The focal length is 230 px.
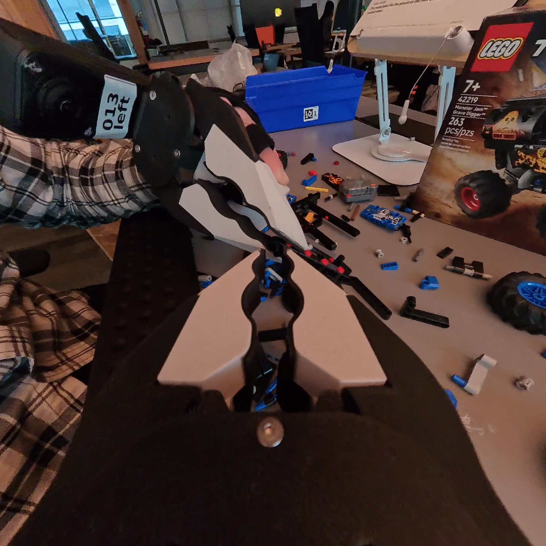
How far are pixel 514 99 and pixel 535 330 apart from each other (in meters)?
0.208

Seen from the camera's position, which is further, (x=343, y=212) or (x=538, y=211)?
(x=343, y=212)

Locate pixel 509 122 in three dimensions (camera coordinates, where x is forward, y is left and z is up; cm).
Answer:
(21.9, -22.6, 14.3)

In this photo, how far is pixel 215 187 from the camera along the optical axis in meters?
0.177

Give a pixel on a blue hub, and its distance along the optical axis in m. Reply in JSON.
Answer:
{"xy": [533, 292], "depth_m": 0.203}

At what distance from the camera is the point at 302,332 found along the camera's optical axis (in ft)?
0.257

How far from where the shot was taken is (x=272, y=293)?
24.3cm

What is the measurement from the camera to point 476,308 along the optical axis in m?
0.220

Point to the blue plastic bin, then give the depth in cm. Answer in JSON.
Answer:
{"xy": [304, 97], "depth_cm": 57.9}

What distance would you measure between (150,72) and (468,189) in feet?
6.852

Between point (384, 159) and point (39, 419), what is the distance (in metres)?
0.592

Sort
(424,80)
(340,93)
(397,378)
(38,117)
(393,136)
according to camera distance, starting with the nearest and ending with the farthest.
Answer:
(397,378)
(38,117)
(393,136)
(340,93)
(424,80)

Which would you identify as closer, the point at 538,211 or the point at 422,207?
the point at 538,211

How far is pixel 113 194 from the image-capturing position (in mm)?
319

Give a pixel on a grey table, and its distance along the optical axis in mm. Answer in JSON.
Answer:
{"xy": [443, 369], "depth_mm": 185}

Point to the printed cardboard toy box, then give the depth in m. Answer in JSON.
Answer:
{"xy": [487, 177], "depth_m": 0.251}

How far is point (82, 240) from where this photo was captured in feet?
5.354

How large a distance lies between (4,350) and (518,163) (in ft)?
1.578

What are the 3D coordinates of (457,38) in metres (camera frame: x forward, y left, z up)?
(0.264, -0.213, 0.270)

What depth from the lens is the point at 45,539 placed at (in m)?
0.039

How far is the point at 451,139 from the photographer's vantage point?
0.838 ft
